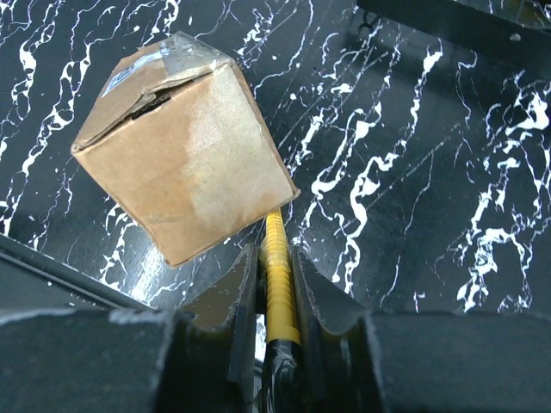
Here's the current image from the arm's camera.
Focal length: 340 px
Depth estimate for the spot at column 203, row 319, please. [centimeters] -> About 7.2 centimetres.
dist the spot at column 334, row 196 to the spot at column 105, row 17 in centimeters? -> About 32.0 centimetres.
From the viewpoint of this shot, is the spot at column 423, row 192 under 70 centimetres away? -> Yes.
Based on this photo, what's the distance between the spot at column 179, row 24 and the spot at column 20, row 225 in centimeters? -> About 27.1 centimetres.
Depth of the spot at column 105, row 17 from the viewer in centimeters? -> About 36.9 centimetres.
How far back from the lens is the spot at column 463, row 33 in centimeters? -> About 32.7 centimetres.
